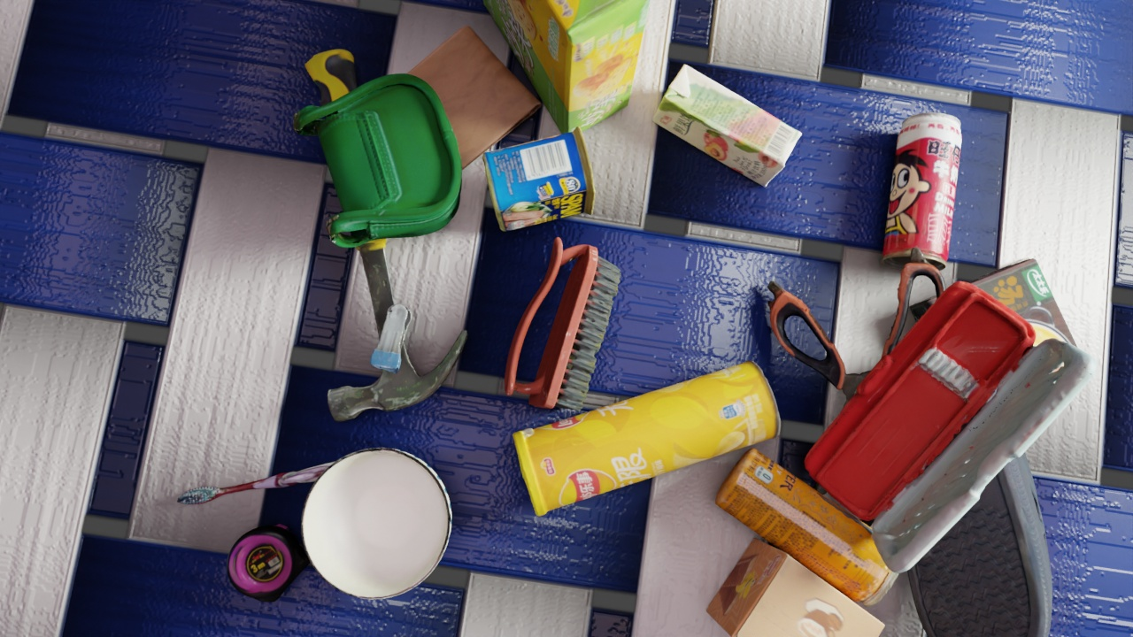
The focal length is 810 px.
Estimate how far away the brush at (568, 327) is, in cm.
69.1
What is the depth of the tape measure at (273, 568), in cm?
66.9
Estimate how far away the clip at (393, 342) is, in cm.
67.5
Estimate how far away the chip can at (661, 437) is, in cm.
67.8
